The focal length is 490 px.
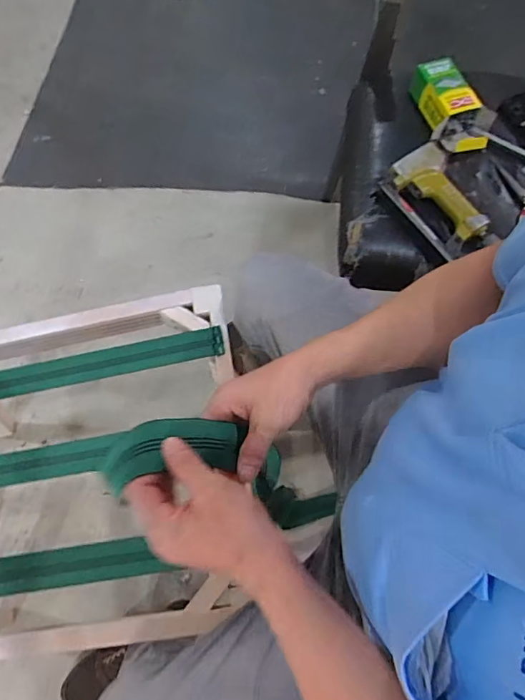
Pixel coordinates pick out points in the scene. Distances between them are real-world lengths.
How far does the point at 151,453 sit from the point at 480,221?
1.989ft

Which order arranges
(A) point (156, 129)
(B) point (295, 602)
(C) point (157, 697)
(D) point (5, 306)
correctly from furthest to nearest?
(A) point (156, 129) → (D) point (5, 306) → (C) point (157, 697) → (B) point (295, 602)

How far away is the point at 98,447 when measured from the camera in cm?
66.8

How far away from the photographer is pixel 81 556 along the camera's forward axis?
2.022 ft

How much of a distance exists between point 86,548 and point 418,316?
1.609 feet

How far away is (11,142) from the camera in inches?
54.18

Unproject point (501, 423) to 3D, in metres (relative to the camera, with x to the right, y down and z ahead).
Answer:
(0.138, 0.042, 0.283)

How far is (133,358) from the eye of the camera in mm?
713

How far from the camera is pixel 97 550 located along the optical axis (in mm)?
621

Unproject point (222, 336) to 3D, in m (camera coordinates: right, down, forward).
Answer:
(-0.060, -0.020, 0.726)

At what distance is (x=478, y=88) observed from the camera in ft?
2.774

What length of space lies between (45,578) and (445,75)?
964mm

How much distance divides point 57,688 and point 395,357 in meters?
0.923

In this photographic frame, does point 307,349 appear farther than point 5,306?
No

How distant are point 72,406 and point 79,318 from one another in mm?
428

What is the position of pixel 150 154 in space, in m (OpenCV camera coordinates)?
(-0.328, -0.573, 1.438)

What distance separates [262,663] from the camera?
0.490 metres

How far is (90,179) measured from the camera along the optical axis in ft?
4.613

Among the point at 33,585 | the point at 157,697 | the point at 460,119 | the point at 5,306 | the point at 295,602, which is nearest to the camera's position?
the point at 295,602

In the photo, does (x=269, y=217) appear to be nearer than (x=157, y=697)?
No

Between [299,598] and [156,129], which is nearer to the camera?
[299,598]

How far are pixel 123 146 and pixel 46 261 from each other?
1.412ft

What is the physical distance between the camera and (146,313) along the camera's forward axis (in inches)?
29.54
